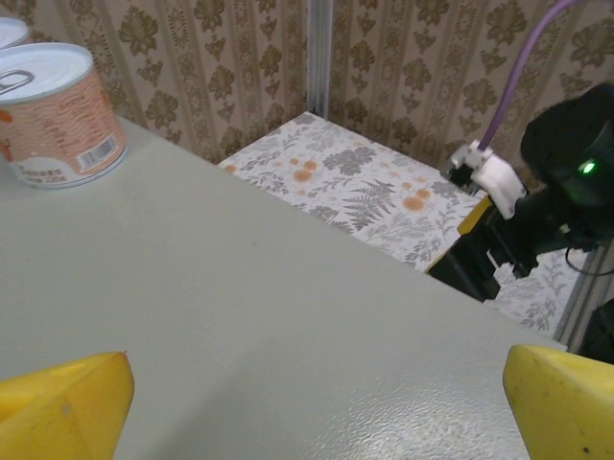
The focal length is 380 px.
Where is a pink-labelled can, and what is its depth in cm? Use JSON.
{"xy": [62, 138], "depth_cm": 22.2}
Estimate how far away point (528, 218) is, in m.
0.33
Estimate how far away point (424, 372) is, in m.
0.16
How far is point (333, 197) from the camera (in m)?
0.76
